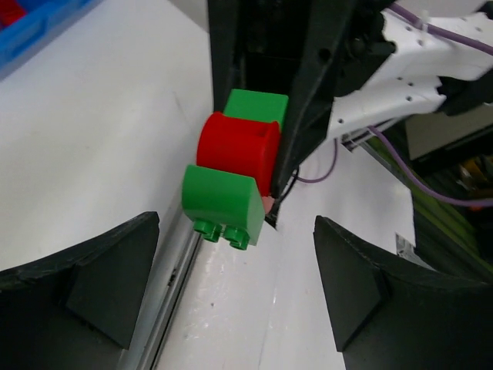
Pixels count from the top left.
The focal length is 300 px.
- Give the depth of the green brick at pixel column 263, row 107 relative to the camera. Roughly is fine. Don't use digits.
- sixteen centimetres
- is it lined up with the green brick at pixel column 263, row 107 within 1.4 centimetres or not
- nope
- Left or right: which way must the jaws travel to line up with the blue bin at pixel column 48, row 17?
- left
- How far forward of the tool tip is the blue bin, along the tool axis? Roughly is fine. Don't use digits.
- thirty-four centimetres
